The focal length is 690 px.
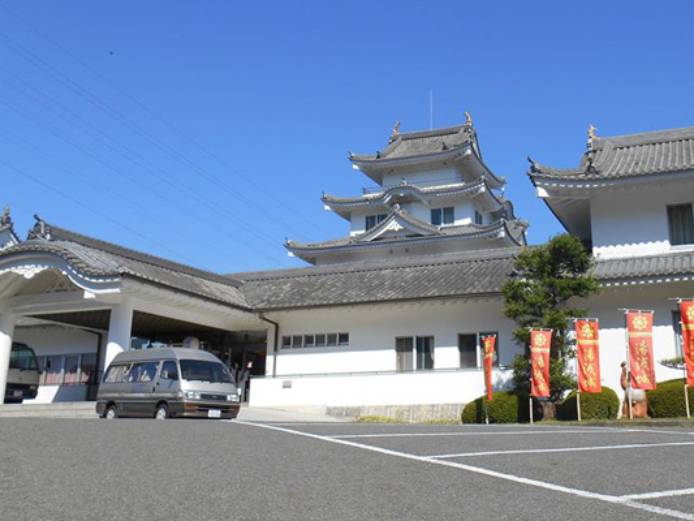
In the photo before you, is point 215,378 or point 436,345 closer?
point 215,378

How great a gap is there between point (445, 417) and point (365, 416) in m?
2.58

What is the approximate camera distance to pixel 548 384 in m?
17.6

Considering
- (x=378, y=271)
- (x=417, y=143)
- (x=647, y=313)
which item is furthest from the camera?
(x=417, y=143)

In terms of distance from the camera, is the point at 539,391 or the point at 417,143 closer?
the point at 539,391

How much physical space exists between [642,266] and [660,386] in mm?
3735

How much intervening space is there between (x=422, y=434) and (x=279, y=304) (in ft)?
45.0

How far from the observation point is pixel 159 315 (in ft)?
72.5

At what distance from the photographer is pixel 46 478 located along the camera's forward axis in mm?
6148

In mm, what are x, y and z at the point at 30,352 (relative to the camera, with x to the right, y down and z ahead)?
(-11988, 3478, 26346)

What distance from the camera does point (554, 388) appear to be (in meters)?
17.8

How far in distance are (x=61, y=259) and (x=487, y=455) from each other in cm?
1541

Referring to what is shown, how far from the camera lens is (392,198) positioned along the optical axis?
3874cm

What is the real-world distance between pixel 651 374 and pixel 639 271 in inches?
141

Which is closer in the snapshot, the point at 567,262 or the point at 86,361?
the point at 567,262

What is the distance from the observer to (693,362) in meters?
15.3

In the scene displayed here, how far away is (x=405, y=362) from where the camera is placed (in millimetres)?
22292

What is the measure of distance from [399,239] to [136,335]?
15159 mm

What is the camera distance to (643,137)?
78.6 ft

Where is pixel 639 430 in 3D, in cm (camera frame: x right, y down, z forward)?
(528, 306, 1250)

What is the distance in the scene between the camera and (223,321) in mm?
24215

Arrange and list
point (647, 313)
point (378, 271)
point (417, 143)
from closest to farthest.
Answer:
1. point (647, 313)
2. point (378, 271)
3. point (417, 143)

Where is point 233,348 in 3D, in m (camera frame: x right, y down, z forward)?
(-4.28, 3.32, 26.25)
